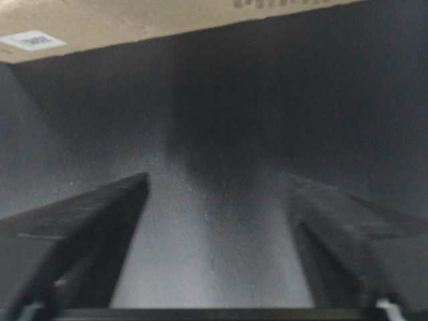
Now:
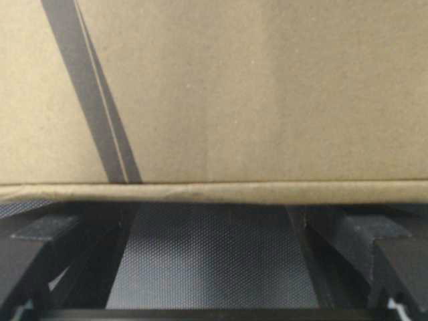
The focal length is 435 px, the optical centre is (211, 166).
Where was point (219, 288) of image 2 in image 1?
[199, 101]
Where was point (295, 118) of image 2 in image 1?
out of view
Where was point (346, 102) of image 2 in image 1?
out of view
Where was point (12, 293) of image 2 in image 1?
on the gripper
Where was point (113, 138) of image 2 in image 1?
out of view
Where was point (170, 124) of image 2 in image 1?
out of view
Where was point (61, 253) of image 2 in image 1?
on the gripper
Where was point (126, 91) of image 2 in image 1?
out of view
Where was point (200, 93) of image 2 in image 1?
out of view
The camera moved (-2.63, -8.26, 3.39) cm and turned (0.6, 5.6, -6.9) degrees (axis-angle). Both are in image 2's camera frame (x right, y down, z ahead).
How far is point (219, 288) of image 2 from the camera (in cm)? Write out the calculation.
Same point in image 1: (199, 101)
Lens distortion: small
Corrected for the turn = (199, 101) rotated by (-0.6, -5.6, 6.9) degrees = (164, 102)
Shift in y = 102 − 288 = -186 px
Pixels from centre = 102 − 166 = -64 px
Depth = (focal length × move down − pixels from centre × move ahead) ÷ shift = (435 × (-8.26) − (-64) × 3.39) ÷ (-186) = (-3593.1 − (-216.96)) ÷ (-186) = -3376.14 ÷ (-186) = 18.2 cm
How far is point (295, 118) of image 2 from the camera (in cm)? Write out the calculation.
Same point in image 1: out of view, so can't triangulate
Depth ≈ 8.6 cm
